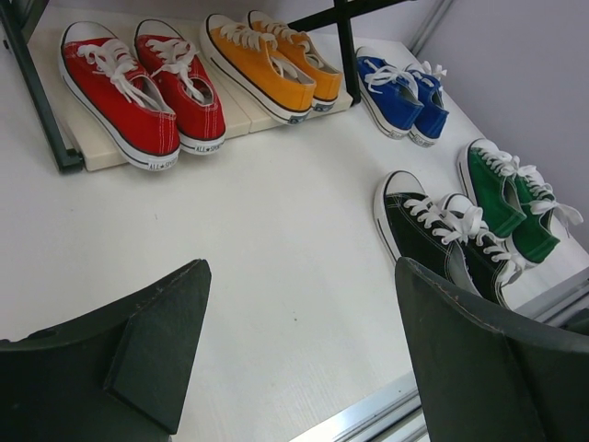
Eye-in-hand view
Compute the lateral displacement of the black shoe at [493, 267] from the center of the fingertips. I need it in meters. 0.255m right
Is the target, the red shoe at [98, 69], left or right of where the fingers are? left
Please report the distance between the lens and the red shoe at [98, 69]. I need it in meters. approximately 0.421m
